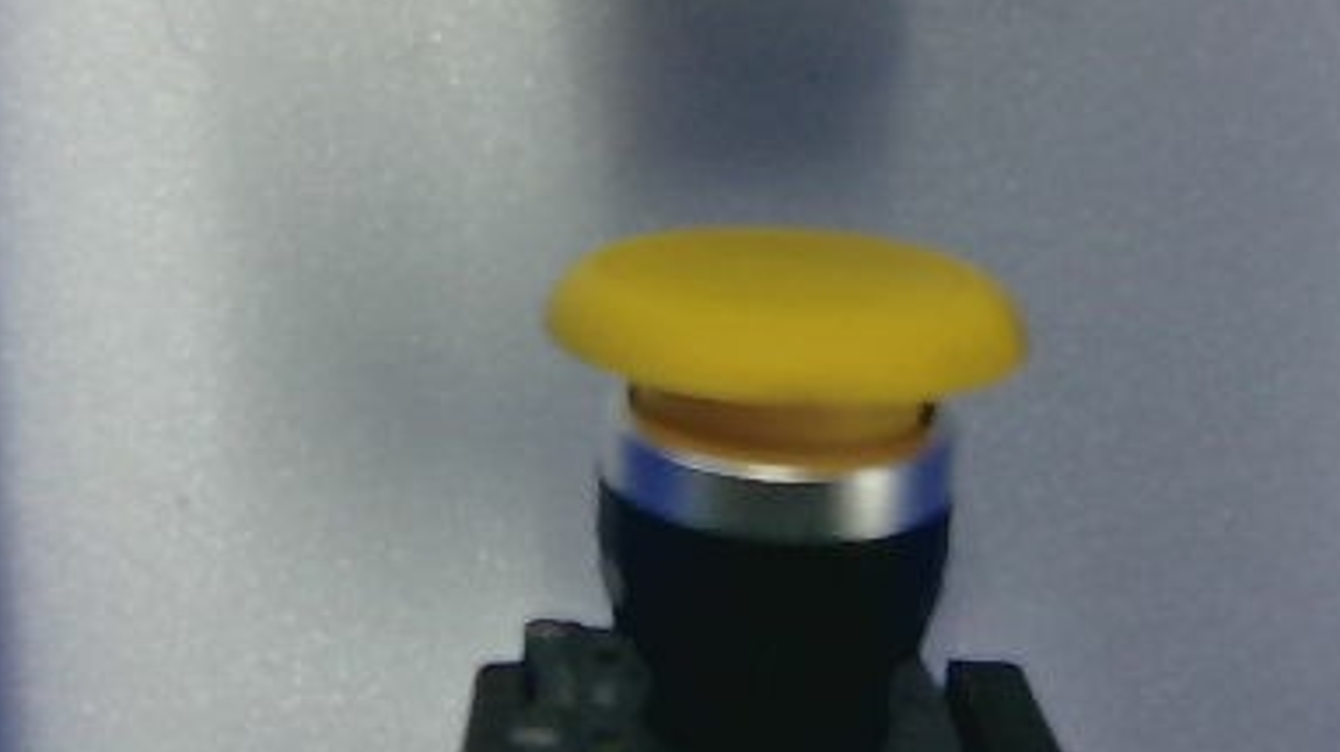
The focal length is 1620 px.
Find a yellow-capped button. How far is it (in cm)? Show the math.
Position in the image: (764, 316)
Edge pixels: (547, 316), (1016, 316)
Apparent span = 1016 - 547 = 469 px
Real span ≈ 3.9 cm
Distance from the camera = focal length × real span / apparent span = 1620 × 3.9 / 469 = 13.5 cm
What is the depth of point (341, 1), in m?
0.18
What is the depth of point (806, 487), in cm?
12.1
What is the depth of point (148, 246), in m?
0.18
